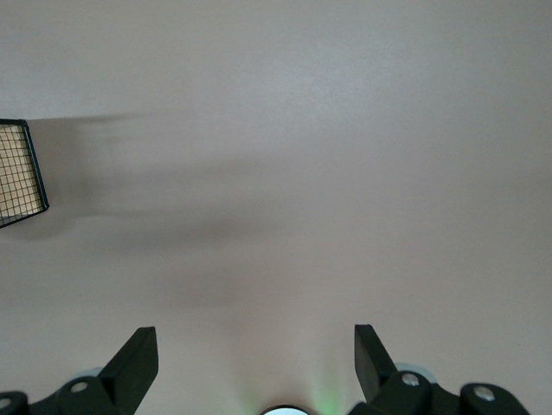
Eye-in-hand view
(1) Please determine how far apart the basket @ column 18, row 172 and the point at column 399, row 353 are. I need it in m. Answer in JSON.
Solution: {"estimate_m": 0.796}
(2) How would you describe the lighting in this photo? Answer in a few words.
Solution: Dim and soft, with blurry shadows
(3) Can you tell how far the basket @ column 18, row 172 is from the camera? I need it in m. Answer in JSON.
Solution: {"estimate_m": 0.571}
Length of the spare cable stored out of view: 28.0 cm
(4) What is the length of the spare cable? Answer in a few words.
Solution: 28.0 cm
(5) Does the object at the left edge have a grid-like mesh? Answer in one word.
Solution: Yes
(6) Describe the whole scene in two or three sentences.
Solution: A mostly bare, pale grey surface fills the view, with a dark-framed wire mesh object partly visible at the left edge. Two black gripper fingers reach in from the bottom corners. Between them, at the bottom edge, is part of a bright, rounded shape with a dark rim and a faint green glow beside it.
